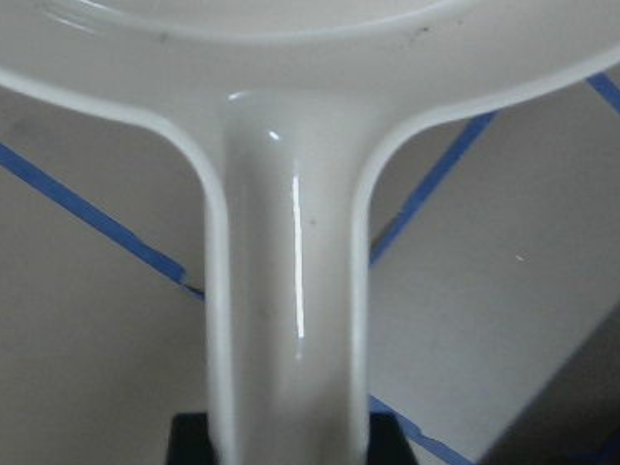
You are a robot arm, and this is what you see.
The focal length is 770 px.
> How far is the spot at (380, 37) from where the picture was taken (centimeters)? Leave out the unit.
20.1
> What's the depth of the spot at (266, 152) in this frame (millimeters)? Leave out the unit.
157
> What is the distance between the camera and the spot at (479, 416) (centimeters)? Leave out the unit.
52.2
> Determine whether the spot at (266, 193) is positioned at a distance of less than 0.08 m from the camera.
no
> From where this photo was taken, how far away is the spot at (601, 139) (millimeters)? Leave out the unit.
478
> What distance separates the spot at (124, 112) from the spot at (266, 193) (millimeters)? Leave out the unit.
34
